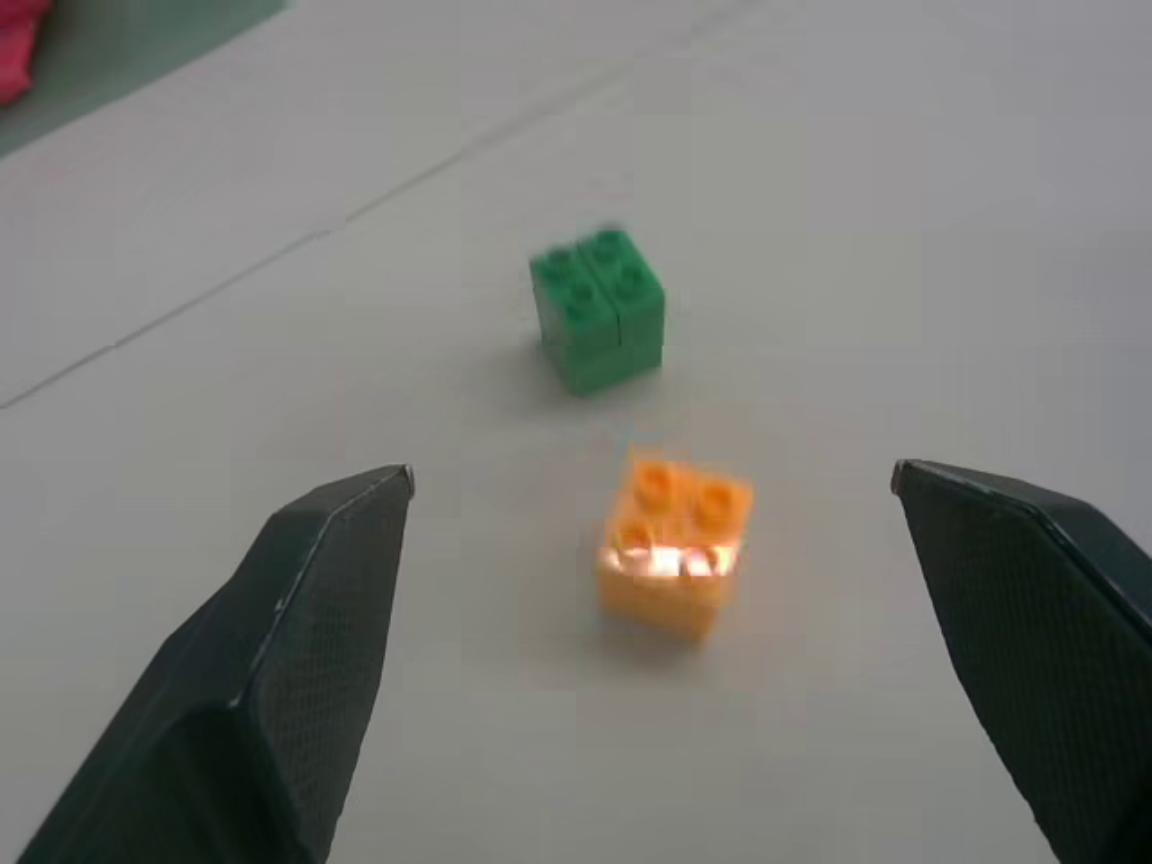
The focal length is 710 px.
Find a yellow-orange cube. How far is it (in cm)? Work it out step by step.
Pixel: (674, 535)
Endpoints: (608, 526), (735, 566)
Span in pixels = sqrt((735 - 608)^2 + (566 - 526)^2) = 133 px
Actual span ≈ 3.3 cm
Depth = focal length * actual span / span in pixels = 710 * 3.3 / 133 = 17.6 cm
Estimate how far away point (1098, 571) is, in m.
0.064
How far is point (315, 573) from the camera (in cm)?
6.7
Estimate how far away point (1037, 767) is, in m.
0.072
